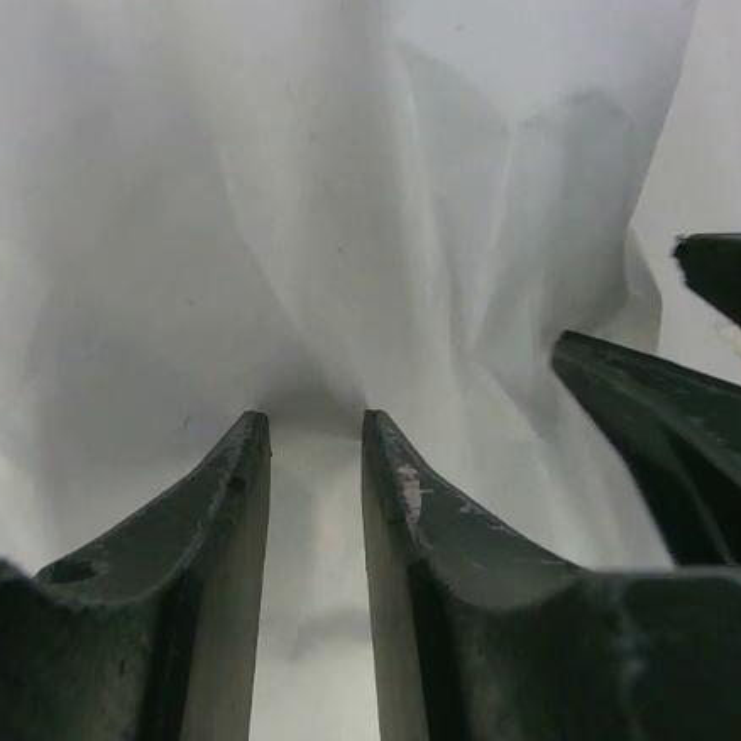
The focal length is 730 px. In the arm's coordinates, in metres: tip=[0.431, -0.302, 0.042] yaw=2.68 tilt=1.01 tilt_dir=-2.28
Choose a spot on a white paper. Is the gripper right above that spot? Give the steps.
White paper: at (60, 192)
Spot straight below the gripper: (284, 425)
Offset right in the image ≈ -0.050 m
Offset up in the image ≈ 0.046 m
Image right, in the arm's axes = (cos(yaw), sin(yaw)) = (cos(2.68), sin(2.68)) = (-0.895, 0.445)
Image up, in the arm's axes = (-sin(yaw), cos(yaw)) = (-0.445, -0.895)
Move = offset right × image right + offset up × image up = -0.050 × (-0.895, 0.445) + 0.046 × (-0.445, -0.895) = (0.024, -0.063) m
New position = tip + move = (0.431, -0.302) + (0.024, -0.063) = (0.455, -0.365) m
Length of the move = √(0.024² + (-0.063)²) = 0.067 m
Lined up (within 0.02 m)? 0.067 ≥ 0.02, so no
